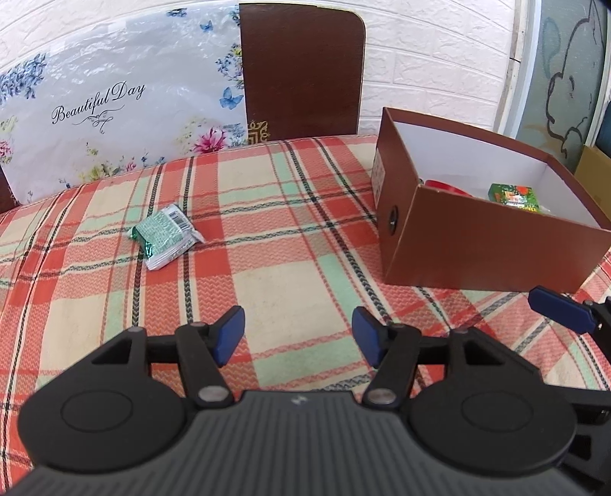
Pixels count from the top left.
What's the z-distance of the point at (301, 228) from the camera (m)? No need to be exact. 0.29 meters.
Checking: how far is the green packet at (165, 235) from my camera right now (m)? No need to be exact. 0.24 meters.
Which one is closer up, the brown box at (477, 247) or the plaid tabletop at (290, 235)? The brown box.
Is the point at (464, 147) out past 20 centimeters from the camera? Yes.
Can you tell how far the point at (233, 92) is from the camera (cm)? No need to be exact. 38 centimeters.
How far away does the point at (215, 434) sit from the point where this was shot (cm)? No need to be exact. 5 centimeters.
